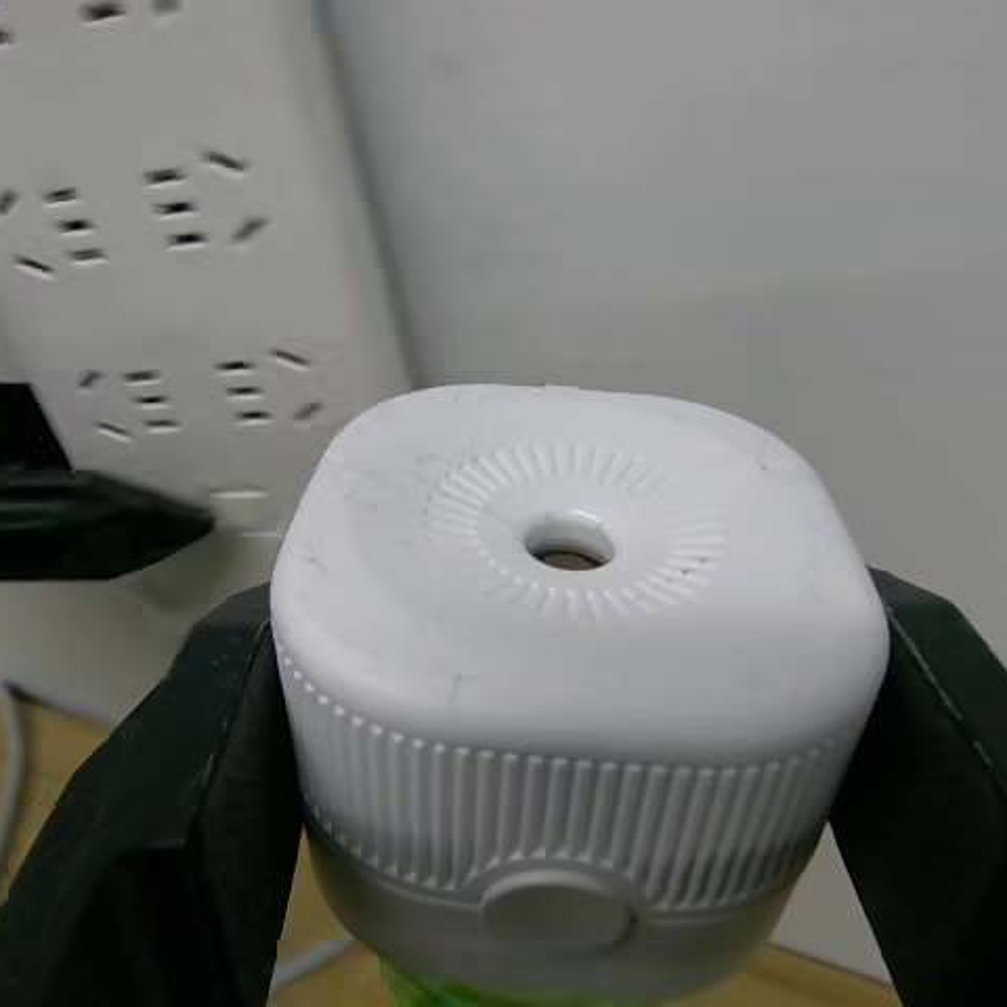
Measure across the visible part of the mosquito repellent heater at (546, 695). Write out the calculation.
Physical size ≈ 5.1 cm
Edges: (284, 695), (877, 695)
Size in the image = 877 − 284 = 593 px
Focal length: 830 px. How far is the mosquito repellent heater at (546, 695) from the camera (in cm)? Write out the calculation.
Depth = focal length × physical size ÷ size in the image = 830 × 5.1 ÷ 593 = 7.1 cm
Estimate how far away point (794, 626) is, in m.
0.070
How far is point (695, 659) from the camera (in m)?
0.066
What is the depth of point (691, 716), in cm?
6.3
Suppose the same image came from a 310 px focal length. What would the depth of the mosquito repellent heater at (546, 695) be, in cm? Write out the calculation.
Depth = focal length × physical size ÷ size in the image = 310 × 5.1 ÷ 593 = 2.7 cm
